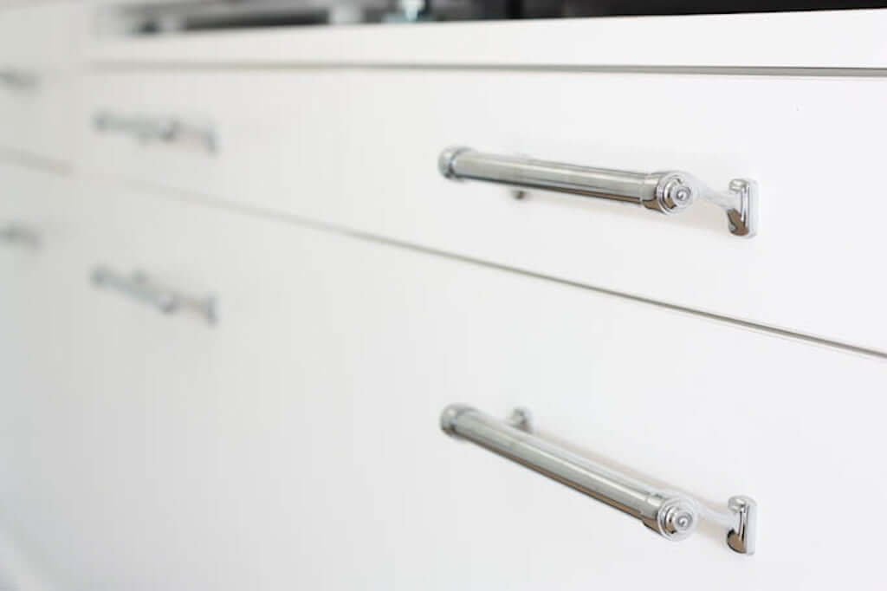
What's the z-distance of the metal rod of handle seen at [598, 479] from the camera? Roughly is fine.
687 millimetres.

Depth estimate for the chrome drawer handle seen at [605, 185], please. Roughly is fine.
664 millimetres.

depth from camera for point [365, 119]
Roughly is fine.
844 millimetres.

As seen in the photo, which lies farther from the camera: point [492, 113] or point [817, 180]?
Point [492, 113].

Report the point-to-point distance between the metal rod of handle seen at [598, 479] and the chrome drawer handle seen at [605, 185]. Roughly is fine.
117 millimetres.

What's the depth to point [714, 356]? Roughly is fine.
661 millimetres.

